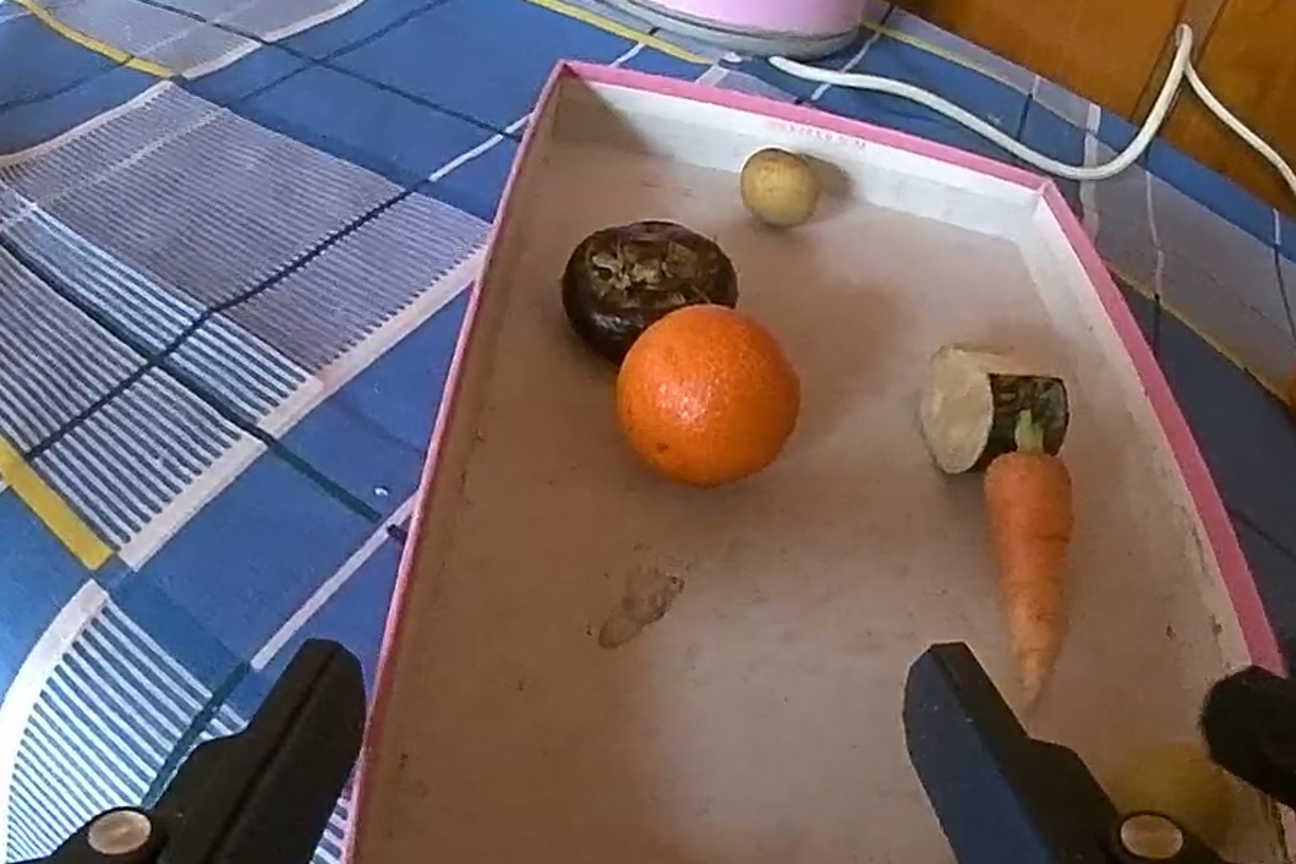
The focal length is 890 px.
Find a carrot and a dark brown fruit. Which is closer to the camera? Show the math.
Carrot: at (1027, 490), depth ≈ 18.8 cm
Dark brown fruit: at (634, 275), depth ≈ 21.8 cm
Compare the depths: 18.8 < 21.8
Closer to the camera: carrot
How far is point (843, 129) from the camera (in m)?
0.30
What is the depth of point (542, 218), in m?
0.26
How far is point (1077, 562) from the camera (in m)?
0.21
